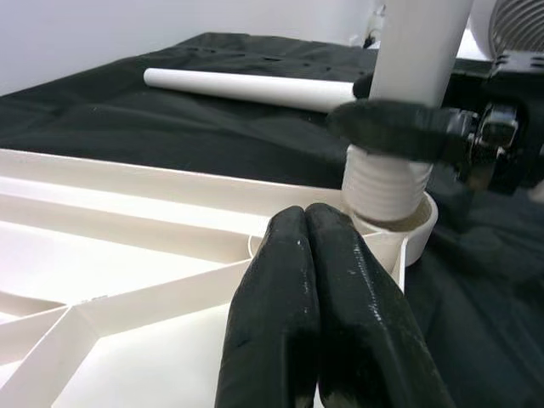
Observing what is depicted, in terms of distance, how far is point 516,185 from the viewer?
0.490 feet

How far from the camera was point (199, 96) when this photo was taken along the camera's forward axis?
0.419 metres

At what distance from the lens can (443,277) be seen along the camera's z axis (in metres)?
0.214

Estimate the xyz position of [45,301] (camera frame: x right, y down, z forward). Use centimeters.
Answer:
(-12.6, 5.5, 18.4)

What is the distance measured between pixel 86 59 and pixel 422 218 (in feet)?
1.706

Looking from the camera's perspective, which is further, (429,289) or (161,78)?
(161,78)

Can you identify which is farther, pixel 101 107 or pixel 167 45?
pixel 167 45

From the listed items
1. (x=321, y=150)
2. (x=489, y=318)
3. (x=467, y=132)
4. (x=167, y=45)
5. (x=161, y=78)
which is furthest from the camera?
(x=167, y=45)

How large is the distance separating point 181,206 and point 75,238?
0.246 ft

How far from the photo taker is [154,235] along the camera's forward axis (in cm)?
22.8

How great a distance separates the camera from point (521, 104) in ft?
0.446

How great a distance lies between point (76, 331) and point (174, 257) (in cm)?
6.8

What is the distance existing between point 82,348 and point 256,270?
151 millimetres

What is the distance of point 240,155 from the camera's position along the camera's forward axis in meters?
0.310

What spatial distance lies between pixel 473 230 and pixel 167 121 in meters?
0.296

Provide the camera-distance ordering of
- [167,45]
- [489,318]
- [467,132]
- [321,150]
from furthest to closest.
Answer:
[167,45] → [321,150] → [489,318] → [467,132]

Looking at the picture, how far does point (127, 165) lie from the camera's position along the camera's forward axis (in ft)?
0.817

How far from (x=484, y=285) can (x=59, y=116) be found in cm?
43.6

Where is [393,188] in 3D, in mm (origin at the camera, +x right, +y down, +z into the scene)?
(64, -7, 190)

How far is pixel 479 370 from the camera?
0.574ft

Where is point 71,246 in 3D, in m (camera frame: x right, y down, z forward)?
(-0.139, 0.031, 0.230)

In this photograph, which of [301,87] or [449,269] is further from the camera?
[301,87]

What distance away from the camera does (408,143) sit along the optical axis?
6.15 inches
